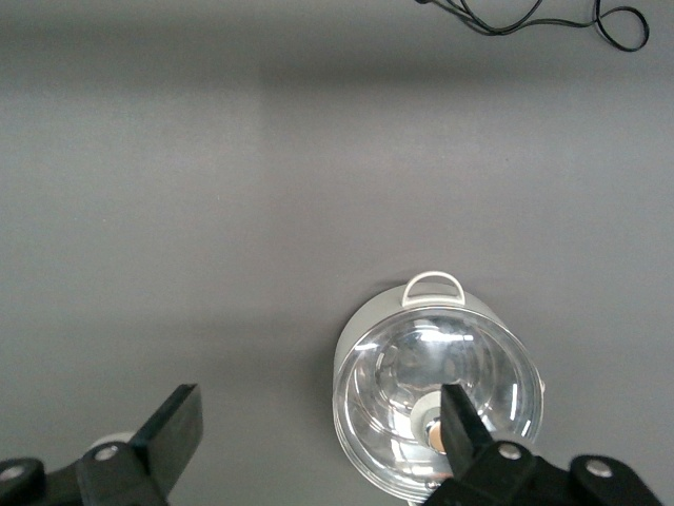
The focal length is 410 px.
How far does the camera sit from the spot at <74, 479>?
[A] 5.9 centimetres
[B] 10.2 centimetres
B
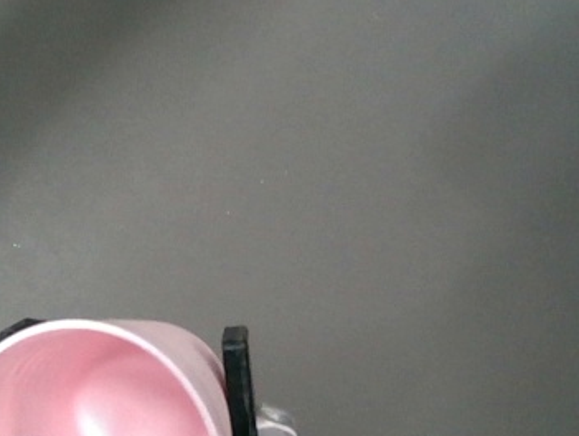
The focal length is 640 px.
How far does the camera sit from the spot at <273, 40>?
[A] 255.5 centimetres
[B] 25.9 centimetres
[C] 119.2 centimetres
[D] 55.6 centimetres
D
